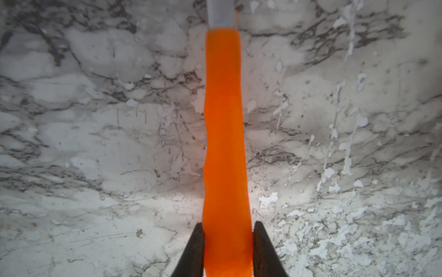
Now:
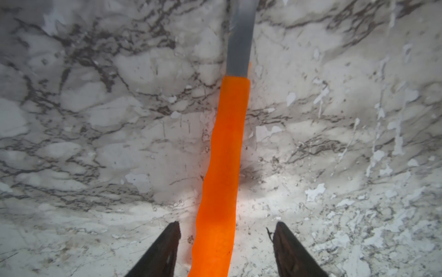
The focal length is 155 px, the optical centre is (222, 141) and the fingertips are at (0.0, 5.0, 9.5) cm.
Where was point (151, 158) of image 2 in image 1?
[101, 144]
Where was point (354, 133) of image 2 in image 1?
[308, 148]
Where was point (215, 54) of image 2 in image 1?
[178, 48]
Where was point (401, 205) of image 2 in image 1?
[345, 221]
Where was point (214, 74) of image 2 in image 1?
[176, 68]
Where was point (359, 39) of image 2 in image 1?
[320, 60]
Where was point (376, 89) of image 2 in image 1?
[331, 110]
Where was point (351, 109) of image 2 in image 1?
[308, 125]
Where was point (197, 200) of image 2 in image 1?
[149, 194]
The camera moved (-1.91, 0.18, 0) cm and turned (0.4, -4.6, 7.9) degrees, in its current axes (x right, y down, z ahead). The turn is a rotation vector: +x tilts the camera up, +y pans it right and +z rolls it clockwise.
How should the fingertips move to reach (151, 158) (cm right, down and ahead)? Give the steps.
Same point in image 1: (101, 144)
Lens distortion: small
With the camera's turn undone = (101, 144) rotated by (-0.4, 4.6, -7.9) degrees = (121, 160)
Disparity in x = 121 - 151 = -30 px
Pixels from centre = 121 - 222 = -101 px
Depth = (focal length * move right - pixels from centre * move ahead) / disparity = (155 * (-1.91) - (-101) * 0) / (-30) = (-296.05 - 0) / (-30) = -296.05 / (-30) = 9.9 cm
Right of the camera = (x - centre x) * depth / focal length = (151 - 222) * 9.9 / 155 = -4.5 cm
Down from the camera = (y - centre y) * depth / focal length = (158 - 141) * 9.9 / 155 = 1.1 cm
From the fingertips = (right, down, depth) - fingertips = (-4.5, 1.1, 9.9) - (0.0, 5.0, 9.5) = (-4.5, -3.9, 0.4) cm
Between the fingers? no
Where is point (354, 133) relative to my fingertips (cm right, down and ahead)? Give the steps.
Same point in image 1: (308, 148)
Lens distortion: small
With the camera's turn undone = (308, 148) rotated by (-0.4, 4.6, -7.9) degrees = (325, 136)
Disparity in x = 325 - 354 = -29 px
Pixels from centre = 325 - 222 = 103 px
Depth = (focal length * move right - pixels from centre * move ahead) / disparity = (155 * (-1.91) - 103 * 0) / (-29) = (-296.05 - 0) / (-29) = -296.05 / (-29) = 10.2 cm
Right of the camera = (x - centre x) * depth / focal length = (354 - 222) * 10.2 / 155 = 8.7 cm
Down from the camera = (y - centre y) * depth / focal length = (133 - 141) * 10.2 / 155 = -0.5 cm
From the fingertips = (right, down, depth) - fingertips = (8.7, -0.5, 10.2) - (0.0, 5.0, 9.5) = (8.7, -5.5, 0.7) cm
Between the fingers? no
